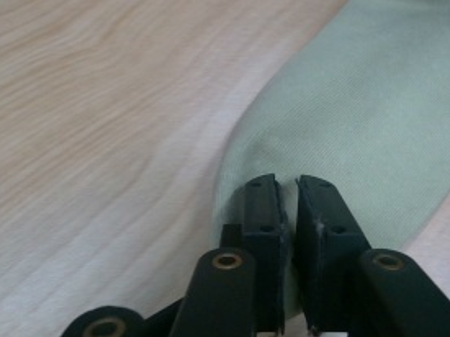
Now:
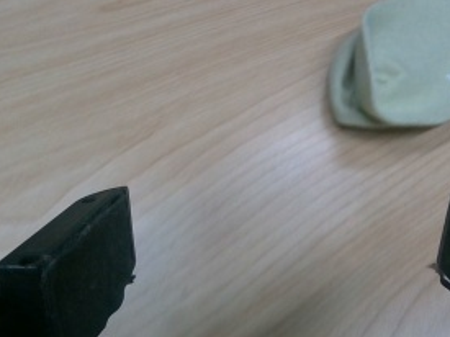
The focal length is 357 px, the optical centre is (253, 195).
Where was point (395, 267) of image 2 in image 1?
out of view
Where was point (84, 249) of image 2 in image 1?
on the gripper
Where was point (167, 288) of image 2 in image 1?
out of view
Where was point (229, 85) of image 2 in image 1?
out of view
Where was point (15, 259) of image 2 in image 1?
on the gripper
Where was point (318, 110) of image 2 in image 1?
out of view
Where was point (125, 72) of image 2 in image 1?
out of view
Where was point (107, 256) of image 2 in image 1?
on the gripper
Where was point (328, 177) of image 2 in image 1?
out of view
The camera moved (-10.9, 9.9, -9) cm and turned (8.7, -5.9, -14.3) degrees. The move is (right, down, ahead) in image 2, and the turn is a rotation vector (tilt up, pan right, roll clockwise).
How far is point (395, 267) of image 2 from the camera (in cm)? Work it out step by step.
Same point in image 1: out of view, so can't triangulate
Depth by eye ≈ 14.2 cm
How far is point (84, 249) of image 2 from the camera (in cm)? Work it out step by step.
Same point in image 1: it moves with the camera, so can't triangulate
Depth by eye ≈ 7.1 cm
